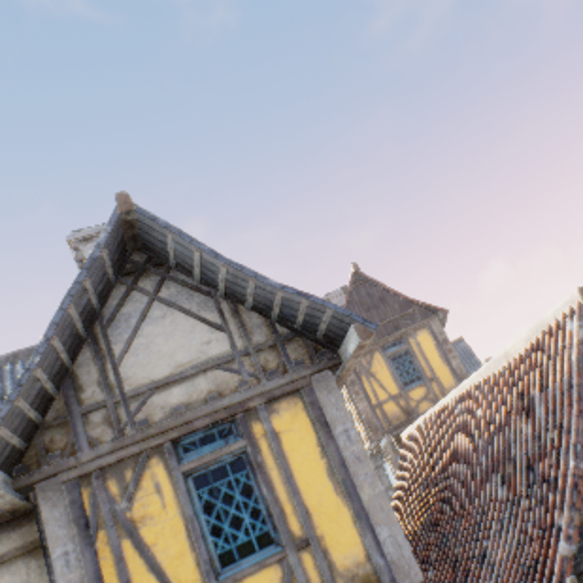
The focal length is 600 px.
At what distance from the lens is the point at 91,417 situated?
830 centimetres

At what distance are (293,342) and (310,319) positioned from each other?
0.52 meters

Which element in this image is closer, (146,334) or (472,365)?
(146,334)

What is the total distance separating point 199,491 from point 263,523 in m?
0.92

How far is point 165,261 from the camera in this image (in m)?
9.31

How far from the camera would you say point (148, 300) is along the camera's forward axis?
355 inches

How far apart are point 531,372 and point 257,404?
13.7 feet

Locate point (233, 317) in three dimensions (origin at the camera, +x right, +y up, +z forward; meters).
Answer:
(-0.83, -0.37, 9.11)

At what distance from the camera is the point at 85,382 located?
27.8 ft

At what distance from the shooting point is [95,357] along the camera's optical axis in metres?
8.58

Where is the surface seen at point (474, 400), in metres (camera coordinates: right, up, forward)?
(3.52, -2.07, 11.44)

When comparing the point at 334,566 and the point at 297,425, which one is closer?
the point at 334,566

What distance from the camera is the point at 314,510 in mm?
8141

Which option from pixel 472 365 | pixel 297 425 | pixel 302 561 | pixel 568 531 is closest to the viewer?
pixel 568 531

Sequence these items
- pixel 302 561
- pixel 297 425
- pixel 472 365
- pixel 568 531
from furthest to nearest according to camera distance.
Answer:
pixel 472 365 → pixel 297 425 → pixel 302 561 → pixel 568 531

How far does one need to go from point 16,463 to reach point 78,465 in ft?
2.39

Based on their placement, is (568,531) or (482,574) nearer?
(568,531)

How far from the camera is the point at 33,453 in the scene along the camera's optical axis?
8.04m

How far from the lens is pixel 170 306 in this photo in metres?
9.05

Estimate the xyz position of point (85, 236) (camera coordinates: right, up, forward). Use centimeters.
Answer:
(-422, 117, 1292)

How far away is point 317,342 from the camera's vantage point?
9032mm

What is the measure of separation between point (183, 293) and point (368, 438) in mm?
13586

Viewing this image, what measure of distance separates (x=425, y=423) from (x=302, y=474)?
266 inches
